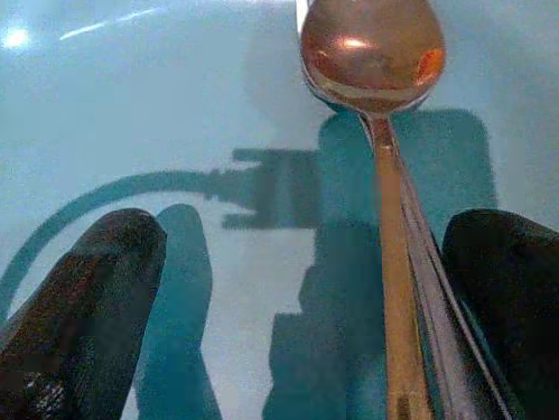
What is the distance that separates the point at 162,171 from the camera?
122 mm

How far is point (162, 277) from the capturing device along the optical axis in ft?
0.368

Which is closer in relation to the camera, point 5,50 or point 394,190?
point 394,190

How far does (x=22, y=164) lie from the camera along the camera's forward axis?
12.2 centimetres

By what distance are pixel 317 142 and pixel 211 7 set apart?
0.187ft

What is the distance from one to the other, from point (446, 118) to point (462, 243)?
44mm

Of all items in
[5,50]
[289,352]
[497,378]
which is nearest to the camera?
[497,378]

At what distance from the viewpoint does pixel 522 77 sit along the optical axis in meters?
0.117

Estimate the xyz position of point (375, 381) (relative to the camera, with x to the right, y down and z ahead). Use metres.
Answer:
(0.021, 0.037, 0.100)

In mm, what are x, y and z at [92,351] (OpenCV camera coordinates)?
(-28, 21, 67)

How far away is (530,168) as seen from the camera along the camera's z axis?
0.112 meters

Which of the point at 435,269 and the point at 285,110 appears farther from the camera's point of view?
the point at 285,110

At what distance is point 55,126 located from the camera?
127 mm

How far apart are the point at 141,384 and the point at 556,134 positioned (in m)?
0.115

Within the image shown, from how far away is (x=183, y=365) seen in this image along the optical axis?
4.11 inches

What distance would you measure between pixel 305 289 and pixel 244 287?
0.015 meters

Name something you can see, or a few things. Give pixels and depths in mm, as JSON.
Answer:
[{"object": "teal plate", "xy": [119, 71], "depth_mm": 133}]

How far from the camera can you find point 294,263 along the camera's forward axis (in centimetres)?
11.2
